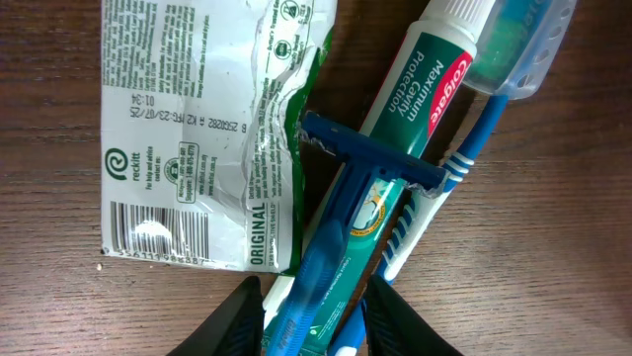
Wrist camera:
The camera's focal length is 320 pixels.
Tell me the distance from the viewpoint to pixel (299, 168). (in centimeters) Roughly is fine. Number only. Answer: 9
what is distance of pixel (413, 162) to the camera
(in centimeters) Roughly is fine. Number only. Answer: 8
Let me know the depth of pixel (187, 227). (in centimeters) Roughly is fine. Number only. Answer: 8
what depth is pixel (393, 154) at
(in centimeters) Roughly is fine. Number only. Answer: 8
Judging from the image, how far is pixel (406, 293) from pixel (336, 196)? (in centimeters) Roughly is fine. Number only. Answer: 7
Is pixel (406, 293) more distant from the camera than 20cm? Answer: no
